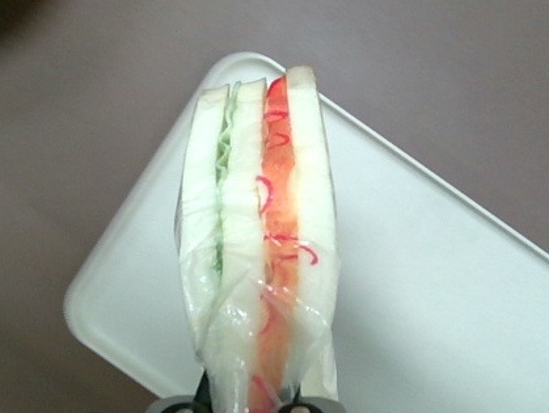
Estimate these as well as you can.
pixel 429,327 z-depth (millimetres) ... 386
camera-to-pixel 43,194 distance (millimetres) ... 414
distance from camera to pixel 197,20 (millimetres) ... 389
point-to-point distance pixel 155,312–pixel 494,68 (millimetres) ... 320
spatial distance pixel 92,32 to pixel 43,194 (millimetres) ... 134
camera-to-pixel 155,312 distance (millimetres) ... 409
